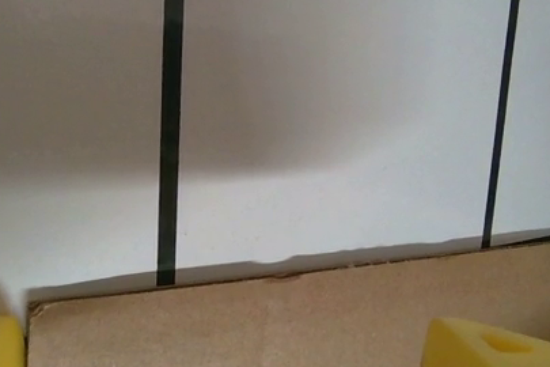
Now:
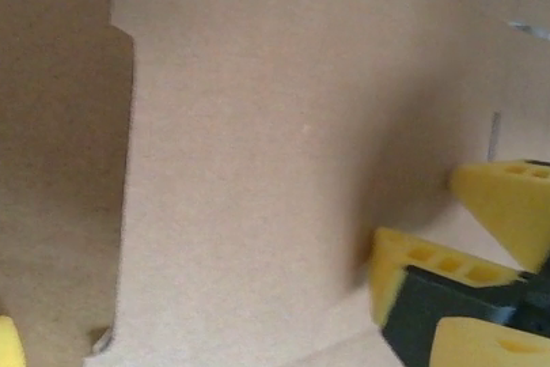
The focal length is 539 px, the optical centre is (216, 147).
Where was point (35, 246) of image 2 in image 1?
out of view
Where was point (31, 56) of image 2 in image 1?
out of view
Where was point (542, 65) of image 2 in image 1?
out of view
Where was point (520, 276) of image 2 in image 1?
out of view
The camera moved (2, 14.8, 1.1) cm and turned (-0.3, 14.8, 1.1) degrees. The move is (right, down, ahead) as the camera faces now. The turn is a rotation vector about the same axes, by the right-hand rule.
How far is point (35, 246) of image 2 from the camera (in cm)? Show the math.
Same point in image 1: out of view, so can't triangulate
Depth ≈ 13.0 cm
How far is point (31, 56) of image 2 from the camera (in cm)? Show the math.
Same point in image 1: out of view, so can't triangulate
Depth ≈ 12.3 cm
